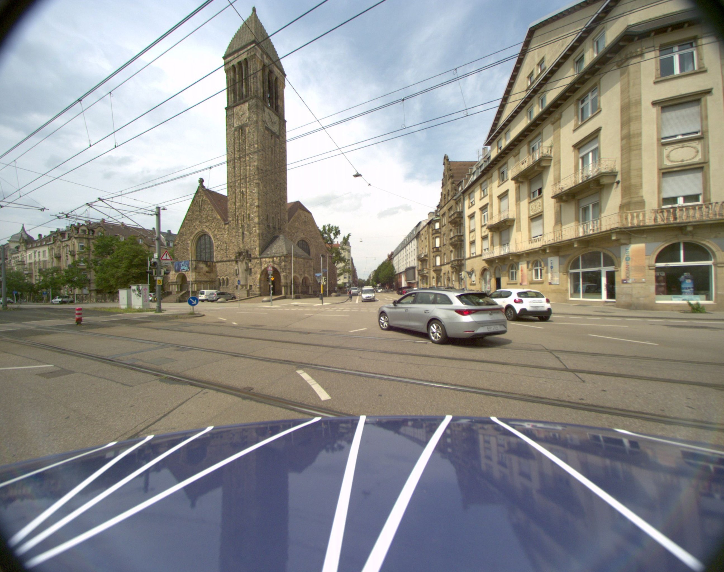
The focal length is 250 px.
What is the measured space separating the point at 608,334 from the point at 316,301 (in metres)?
29.3

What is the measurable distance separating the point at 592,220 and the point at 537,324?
10.4 m

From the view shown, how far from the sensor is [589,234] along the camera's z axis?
1612 cm

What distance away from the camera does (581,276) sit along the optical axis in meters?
18.0

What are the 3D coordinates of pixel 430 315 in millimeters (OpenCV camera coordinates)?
(1773, 696, 6756)

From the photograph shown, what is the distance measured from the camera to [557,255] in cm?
1976

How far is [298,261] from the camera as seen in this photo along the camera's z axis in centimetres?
4069

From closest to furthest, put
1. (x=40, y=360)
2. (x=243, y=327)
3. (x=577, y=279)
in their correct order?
(x=40, y=360) < (x=243, y=327) < (x=577, y=279)

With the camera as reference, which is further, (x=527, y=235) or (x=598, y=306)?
(x=527, y=235)

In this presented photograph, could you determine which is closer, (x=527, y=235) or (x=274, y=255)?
(x=527, y=235)

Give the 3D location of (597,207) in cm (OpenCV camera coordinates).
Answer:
(1578, -547, 1717)

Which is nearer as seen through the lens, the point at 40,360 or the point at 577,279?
the point at 40,360

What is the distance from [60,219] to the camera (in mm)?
14270

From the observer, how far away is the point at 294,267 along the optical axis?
119 feet

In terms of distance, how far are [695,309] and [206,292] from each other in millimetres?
48377

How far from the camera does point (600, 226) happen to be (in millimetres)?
16327

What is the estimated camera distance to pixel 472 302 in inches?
232

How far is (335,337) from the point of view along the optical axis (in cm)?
853

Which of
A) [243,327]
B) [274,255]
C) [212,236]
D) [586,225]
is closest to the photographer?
[243,327]

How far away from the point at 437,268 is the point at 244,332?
145 feet

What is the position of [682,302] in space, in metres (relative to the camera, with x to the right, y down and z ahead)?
(17.36, 0.73, 13.82)

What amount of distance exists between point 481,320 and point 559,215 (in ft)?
65.7

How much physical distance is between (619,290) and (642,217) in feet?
13.8
